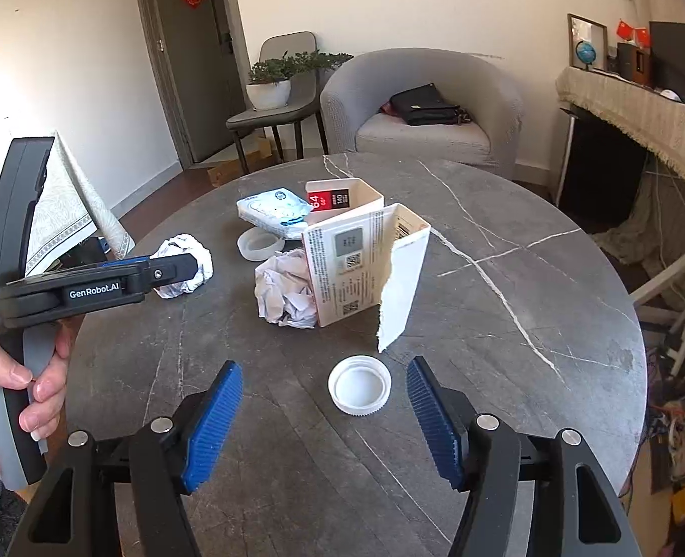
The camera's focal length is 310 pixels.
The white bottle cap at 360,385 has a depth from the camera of 152 millimeters.
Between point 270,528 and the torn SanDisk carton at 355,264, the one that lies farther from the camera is the torn SanDisk carton at 355,264.
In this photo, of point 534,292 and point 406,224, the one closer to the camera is point 406,224.
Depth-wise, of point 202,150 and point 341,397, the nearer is point 341,397.
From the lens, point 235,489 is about 114 millimeters away.
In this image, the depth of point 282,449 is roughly 131 millimeters.
